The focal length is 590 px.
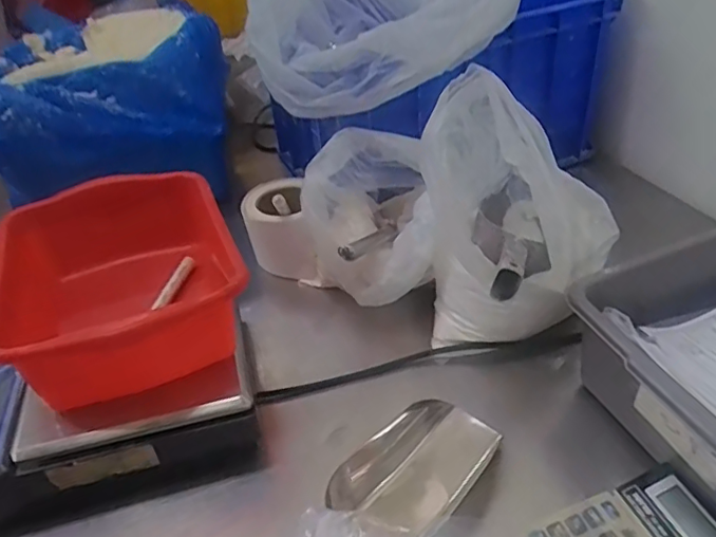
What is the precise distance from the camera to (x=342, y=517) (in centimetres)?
43.8

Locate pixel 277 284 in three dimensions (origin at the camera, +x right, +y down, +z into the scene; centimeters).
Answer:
(-11.1, 2.3, 81.2)

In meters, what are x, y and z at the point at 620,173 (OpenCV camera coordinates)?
(0.443, -0.160, 0.997)

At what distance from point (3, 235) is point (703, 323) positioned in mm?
739

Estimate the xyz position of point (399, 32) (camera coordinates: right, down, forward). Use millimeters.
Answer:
(47, -265, 663)

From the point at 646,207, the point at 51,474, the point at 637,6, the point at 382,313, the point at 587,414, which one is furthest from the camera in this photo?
the point at 646,207

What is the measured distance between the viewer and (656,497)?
49.8 centimetres

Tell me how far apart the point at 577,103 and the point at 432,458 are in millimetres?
610

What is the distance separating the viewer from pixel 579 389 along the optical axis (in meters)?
0.635

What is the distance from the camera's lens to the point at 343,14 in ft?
2.968

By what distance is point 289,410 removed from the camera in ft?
2.139

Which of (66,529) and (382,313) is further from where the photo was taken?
(382,313)

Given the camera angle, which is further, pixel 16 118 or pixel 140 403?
pixel 16 118

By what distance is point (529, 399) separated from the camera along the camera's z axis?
64.4 cm

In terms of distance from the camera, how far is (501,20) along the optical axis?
72.8cm

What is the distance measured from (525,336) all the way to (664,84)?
516mm

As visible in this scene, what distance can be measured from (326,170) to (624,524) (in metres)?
0.494

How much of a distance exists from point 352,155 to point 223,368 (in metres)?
0.314

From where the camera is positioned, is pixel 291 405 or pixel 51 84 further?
pixel 51 84

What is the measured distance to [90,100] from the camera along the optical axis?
0.878m

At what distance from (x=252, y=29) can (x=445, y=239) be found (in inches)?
14.26

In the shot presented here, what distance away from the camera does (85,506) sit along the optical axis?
539 millimetres

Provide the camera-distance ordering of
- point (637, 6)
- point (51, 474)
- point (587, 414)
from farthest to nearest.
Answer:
point (637, 6) > point (587, 414) > point (51, 474)
